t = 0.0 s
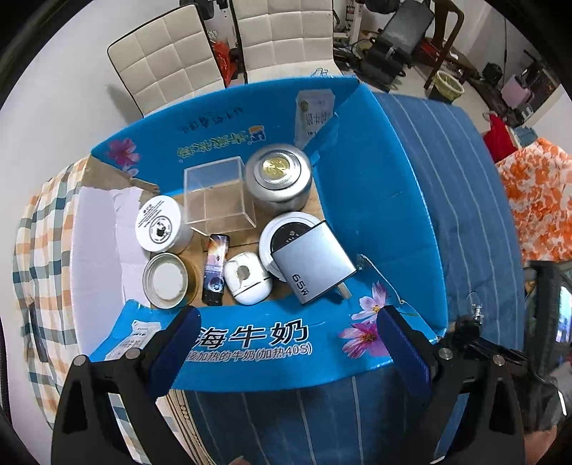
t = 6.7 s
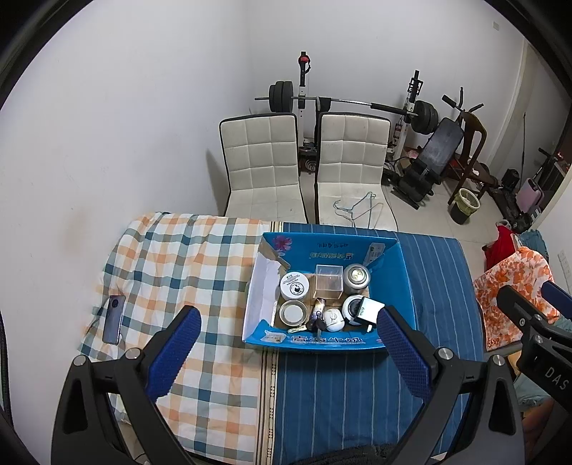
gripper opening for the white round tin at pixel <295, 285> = 0.07 metres
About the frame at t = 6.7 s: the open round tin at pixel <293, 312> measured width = 0.07 metres
